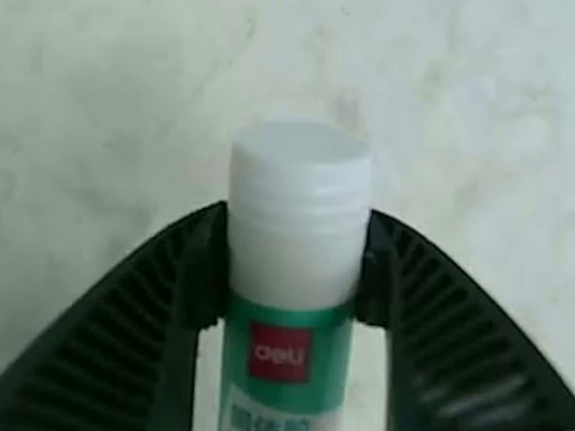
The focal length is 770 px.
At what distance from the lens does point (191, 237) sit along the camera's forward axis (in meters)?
0.131

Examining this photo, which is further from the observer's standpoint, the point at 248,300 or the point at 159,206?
the point at 159,206

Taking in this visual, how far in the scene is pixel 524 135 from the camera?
0.215 metres

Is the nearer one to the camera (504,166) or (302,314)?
(302,314)

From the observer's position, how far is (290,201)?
0.396 feet

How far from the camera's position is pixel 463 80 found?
8.48 inches

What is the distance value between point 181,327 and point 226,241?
26 millimetres

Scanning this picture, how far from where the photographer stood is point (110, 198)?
19.5 cm

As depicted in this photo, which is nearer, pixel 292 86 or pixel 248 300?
pixel 248 300

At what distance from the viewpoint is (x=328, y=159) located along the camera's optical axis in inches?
4.77

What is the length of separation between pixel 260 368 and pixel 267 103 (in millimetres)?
96

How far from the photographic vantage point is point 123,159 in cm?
19.7

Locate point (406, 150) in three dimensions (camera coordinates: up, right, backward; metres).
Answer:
(0.018, 0.033, -0.209)

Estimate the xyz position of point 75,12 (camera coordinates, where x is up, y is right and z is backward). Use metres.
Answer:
(0.054, -0.056, -0.204)

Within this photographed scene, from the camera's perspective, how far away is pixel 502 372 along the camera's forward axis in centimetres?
9.7

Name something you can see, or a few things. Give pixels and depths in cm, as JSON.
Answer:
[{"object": "glue stick", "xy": [285, 329], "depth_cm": 12.6}]

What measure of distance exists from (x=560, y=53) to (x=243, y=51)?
95 millimetres

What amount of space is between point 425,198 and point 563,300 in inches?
1.83
